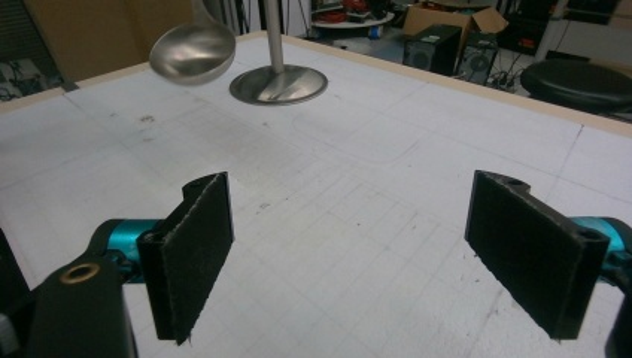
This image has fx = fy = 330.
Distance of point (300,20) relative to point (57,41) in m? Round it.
approximately 1.1 m
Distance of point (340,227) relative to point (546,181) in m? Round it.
approximately 0.2 m
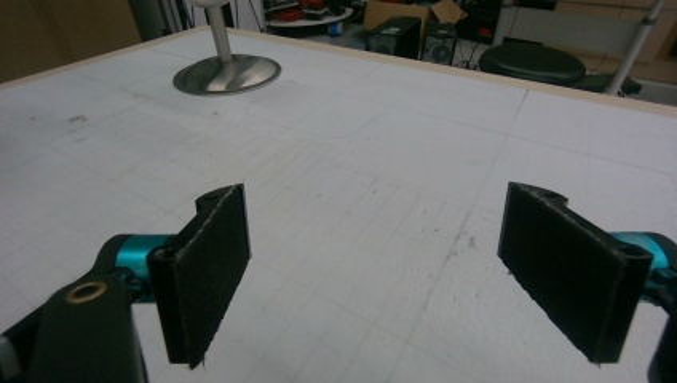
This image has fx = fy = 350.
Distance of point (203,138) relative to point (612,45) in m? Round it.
approximately 2.0 m
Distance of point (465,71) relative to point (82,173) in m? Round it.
approximately 0.5 m
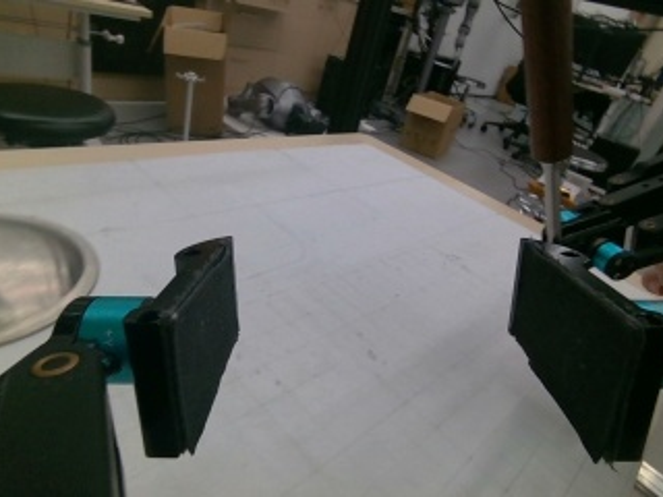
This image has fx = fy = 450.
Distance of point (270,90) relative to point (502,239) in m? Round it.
approximately 2.4 m
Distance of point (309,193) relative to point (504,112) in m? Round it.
approximately 4.9 m
